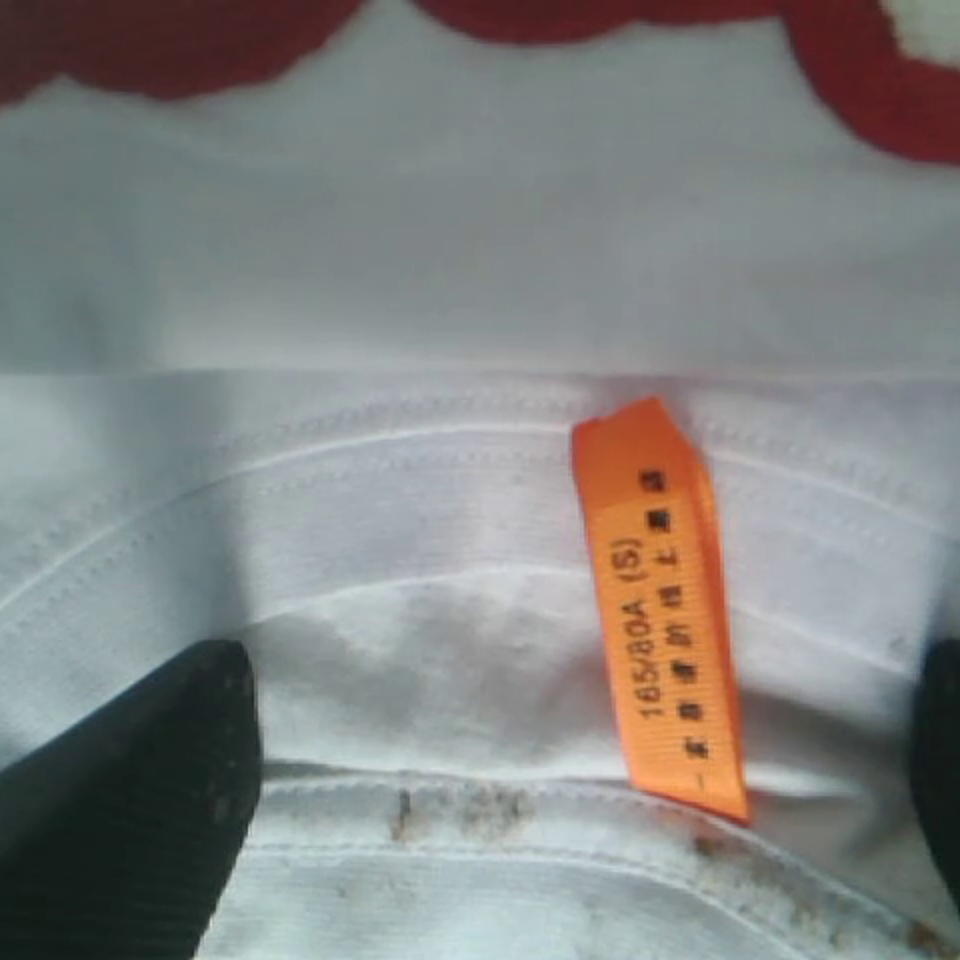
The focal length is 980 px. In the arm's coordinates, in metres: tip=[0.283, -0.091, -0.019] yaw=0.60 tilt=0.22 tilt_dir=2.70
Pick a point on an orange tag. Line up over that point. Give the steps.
Orange tag: at (659, 603)
Going straight down, the gripper lands at: (583, 702)
Offset right in the image ≈ 0.008 m
Offset up in the image ≈ 0.017 m
Image right, in the arm's axes = (cos(yaw), sin(yaw)) = (cos(0.60), sin(0.60)) = (0.825, 0.565)
Image up, in the arm's axes = (-sin(yaw), cos(yaw)) = (-0.565, 0.825)
Move = offset right * image right + offset up * image up = 0.008 * (0.825, 0.565) + 0.017 * (-0.565, 0.825) = (-0.003, 0.019) m
Target = tip + move = (0.283, -0.091) + (-0.003, 0.019) = (0.280, -0.072) m
Distance to move = sqrt((-0.003)^2 + 0.019^2) = 0.019 m
Lined up to begin with (within 0.02 m)? 0.019 < 0.02, so yes
